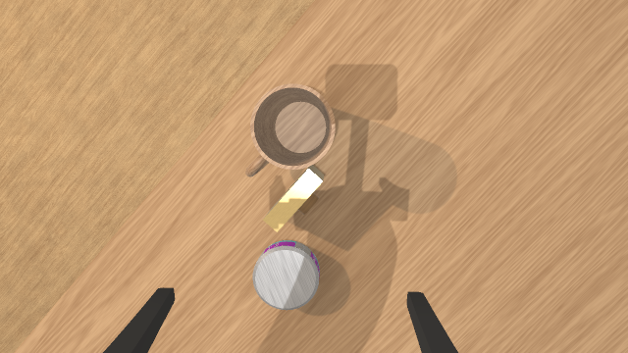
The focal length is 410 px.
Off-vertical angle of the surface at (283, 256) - 90°
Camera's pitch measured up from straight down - 7°
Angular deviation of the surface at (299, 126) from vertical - 90°
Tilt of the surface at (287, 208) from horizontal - 0°
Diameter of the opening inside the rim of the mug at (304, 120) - 79mm
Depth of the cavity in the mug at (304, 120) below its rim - 110mm
